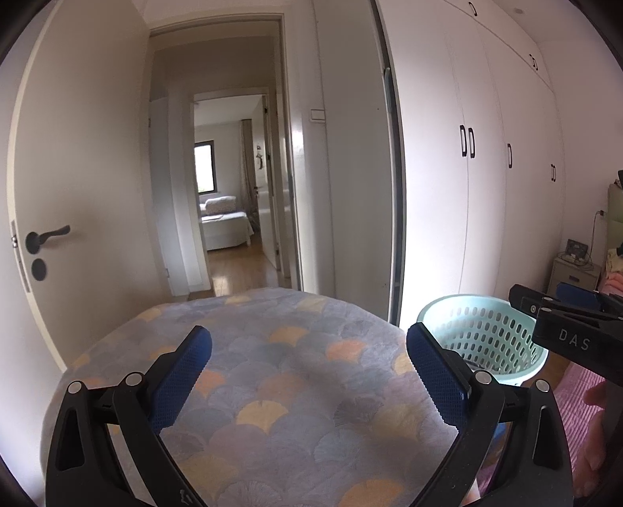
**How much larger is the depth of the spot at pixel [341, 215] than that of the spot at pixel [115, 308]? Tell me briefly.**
Depth difference is 514 millimeters.

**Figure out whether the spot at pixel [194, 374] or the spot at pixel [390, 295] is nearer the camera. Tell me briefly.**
The spot at pixel [194, 374] is in front.

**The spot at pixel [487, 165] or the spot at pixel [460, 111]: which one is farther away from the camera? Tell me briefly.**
The spot at pixel [487, 165] is further.

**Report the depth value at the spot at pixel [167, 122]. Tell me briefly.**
Looks like 1827 millimeters.

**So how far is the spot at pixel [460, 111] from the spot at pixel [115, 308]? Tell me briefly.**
Close to 1467 millimeters.

